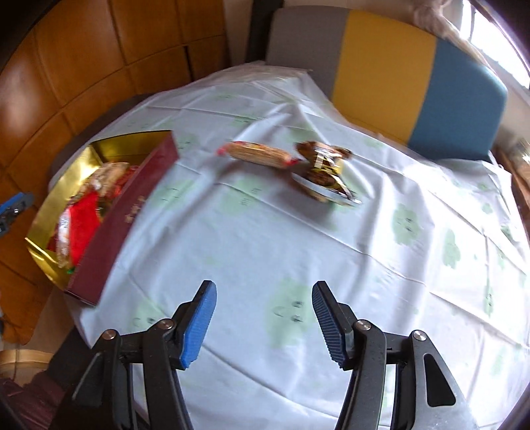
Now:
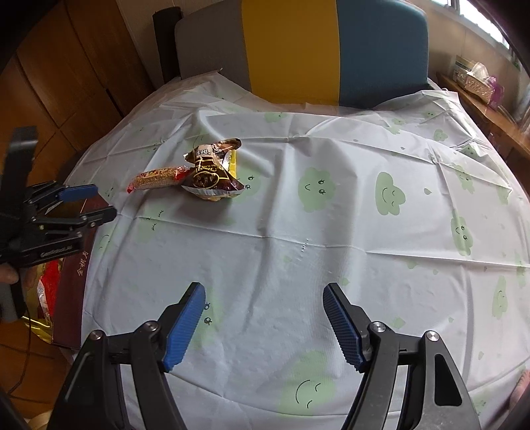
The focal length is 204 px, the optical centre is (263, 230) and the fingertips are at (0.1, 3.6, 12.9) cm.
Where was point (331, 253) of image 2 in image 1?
[408, 284]
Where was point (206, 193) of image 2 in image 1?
[319, 191]
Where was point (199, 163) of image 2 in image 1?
[320, 159]
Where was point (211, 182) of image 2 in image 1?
[328, 183]
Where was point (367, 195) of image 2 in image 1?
[438, 245]
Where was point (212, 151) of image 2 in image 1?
[328, 153]
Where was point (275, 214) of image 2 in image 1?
[374, 235]
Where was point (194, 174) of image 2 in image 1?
[313, 168]
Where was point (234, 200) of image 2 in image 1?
[338, 208]
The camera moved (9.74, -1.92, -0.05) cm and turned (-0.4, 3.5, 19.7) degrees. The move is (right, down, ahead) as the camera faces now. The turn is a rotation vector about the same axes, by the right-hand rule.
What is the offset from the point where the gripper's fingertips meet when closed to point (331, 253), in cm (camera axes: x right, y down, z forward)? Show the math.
In image 1: (408, 284)
Lens distortion: too large to triangulate
Estimated depth ≈ 19.4 cm
Right of the camera ≈ 6.7 cm
Down from the camera ≈ 2.2 cm
Offset = (right, down, depth) − fingertips = (6.7, 2.2, 19.4) − (0.1, 3.6, 12.9) = (6.6, -1.4, 6.5) cm
Would the fingertips close on that exact spot? no
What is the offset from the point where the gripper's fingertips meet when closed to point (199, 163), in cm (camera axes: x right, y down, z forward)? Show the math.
In image 1: (320, 159)
Lens distortion: too large to triangulate
Estimated depth ≈ 22.6 cm
Right of the camera ≈ -7.7 cm
Down from the camera ≈ -8.1 cm
Offset = (right, down, depth) − fingertips = (-7.7, -8.1, 22.6) − (0.1, 3.6, 12.9) = (-7.8, -11.7, 9.7) cm
Would the fingertips close on that exact spot? no
